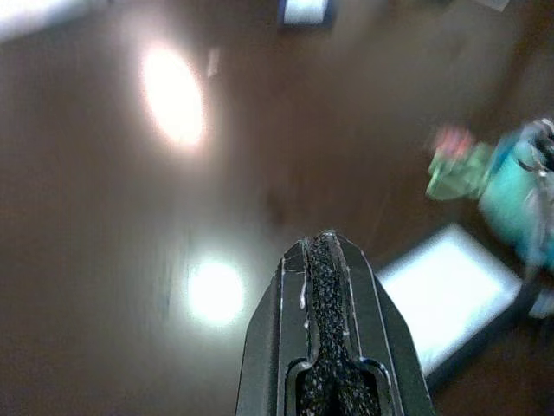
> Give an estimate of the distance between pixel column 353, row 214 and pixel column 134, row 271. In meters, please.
0.133 m
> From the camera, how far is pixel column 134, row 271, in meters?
0.203 m
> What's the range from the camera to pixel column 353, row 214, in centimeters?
21.6 cm
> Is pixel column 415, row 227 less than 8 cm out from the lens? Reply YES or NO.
NO
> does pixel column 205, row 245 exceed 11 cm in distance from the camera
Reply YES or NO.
YES
